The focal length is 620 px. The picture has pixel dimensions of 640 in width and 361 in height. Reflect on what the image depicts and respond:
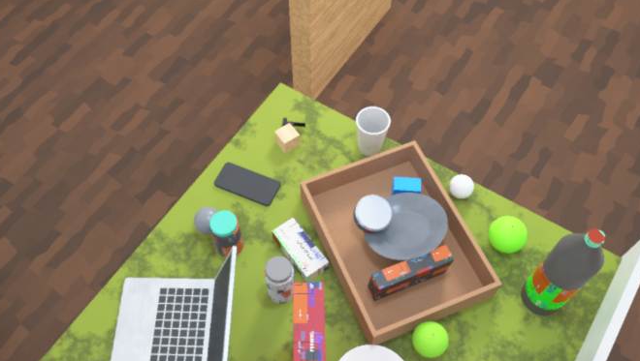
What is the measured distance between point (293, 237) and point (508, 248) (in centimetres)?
48.2

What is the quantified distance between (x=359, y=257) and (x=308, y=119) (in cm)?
41.4

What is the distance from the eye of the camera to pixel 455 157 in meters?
2.703

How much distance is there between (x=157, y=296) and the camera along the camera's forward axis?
1365 mm

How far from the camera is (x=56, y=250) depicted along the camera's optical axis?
246.5 centimetres

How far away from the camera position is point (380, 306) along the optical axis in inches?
53.84

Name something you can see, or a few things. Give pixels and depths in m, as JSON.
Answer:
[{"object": "plate", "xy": [410, 227], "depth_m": 1.405}, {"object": "block", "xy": [287, 137], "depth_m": 1.546}, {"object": "jar", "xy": [226, 232], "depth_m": 1.322}]

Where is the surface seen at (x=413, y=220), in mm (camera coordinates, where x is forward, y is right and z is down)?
(1417, 213, 91)

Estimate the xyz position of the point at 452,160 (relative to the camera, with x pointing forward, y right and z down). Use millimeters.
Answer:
(2695, 570, -87)

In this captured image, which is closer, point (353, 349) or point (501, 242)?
point (353, 349)

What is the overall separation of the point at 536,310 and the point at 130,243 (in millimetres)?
1681

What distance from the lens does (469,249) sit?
139.3cm

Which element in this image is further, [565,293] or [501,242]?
[501,242]

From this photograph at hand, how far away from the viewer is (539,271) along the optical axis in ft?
4.175

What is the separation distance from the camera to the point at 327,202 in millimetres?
1500

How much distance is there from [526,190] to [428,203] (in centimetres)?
134.5

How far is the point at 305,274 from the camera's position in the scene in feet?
4.486
